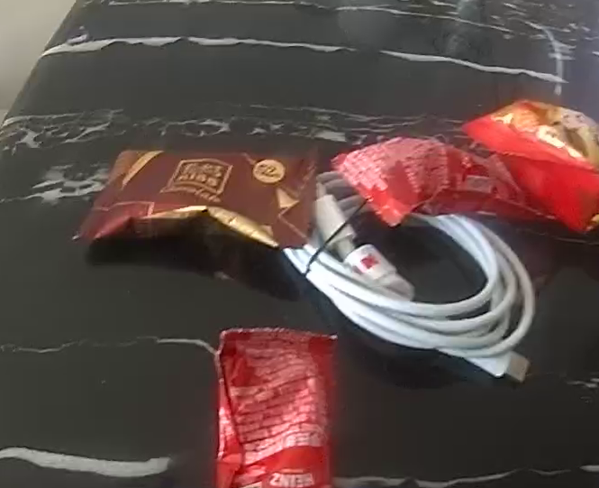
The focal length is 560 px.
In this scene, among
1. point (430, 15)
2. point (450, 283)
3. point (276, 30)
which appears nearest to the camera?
point (450, 283)

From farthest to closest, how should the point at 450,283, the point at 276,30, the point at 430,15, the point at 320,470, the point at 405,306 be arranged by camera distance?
1. the point at 430,15
2. the point at 276,30
3. the point at 450,283
4. the point at 405,306
5. the point at 320,470

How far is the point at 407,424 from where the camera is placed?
13.5 cm

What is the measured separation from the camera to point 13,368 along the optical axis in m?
0.138

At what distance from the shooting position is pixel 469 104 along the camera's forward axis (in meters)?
0.219

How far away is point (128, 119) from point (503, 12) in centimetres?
21.3

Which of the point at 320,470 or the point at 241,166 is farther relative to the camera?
the point at 241,166

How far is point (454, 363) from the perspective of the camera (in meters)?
0.146

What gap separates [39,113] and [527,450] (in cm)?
21.1

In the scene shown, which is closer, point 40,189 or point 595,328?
point 595,328

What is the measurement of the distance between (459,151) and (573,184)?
0.036 m

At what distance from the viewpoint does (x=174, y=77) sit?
219mm

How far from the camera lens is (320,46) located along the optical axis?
0.237m

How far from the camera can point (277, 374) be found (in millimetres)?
132

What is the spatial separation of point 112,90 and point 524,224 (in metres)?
0.165

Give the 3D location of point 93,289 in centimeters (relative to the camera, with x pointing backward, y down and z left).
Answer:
(-15.5, 1.2, 6.0)

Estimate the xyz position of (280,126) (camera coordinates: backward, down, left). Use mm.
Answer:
(-201, -43, 7)

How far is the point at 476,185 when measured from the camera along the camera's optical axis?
0.162 meters

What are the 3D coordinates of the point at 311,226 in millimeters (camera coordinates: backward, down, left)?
(-159, -5, -3)

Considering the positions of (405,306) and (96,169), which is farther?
(96,169)

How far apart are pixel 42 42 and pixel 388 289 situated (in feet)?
2.219

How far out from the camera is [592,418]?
0.454 ft

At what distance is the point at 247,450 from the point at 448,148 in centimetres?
10.5
